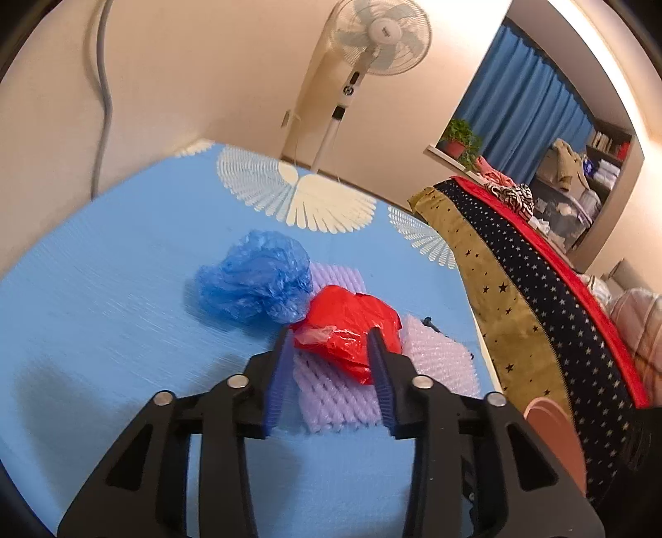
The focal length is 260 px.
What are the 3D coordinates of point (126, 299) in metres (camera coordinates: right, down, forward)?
(-0.138, 0.020, 0.131)

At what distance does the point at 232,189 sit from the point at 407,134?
50.36 inches

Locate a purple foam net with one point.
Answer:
[331,393]

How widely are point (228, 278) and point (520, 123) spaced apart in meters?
2.62

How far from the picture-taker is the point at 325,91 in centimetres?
111.8

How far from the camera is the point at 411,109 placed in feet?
3.76

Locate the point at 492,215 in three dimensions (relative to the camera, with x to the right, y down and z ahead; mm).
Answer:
(475, -160, 628)

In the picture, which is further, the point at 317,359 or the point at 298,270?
the point at 298,270

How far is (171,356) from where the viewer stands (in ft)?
0.41

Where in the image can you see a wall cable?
[104, 83]

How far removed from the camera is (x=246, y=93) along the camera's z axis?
1.534ft

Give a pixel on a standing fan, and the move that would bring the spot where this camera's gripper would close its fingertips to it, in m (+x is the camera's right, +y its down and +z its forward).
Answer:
(352, 83), offset (0.095, -0.874, 0.791)

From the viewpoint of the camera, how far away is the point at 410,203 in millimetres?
1136

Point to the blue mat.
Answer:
(104, 331)

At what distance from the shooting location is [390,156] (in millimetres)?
1330

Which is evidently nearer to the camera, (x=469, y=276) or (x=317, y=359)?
(x=317, y=359)

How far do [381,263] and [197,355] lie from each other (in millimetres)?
229

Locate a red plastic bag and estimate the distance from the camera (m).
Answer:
(350,327), 0.150 m

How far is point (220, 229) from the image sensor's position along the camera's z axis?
0.758 feet

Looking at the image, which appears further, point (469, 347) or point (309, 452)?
point (469, 347)

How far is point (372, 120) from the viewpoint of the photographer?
120.1 centimetres

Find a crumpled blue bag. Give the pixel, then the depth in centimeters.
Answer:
[255, 282], 15.6 centimeters

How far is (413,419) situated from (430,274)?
0.28 metres
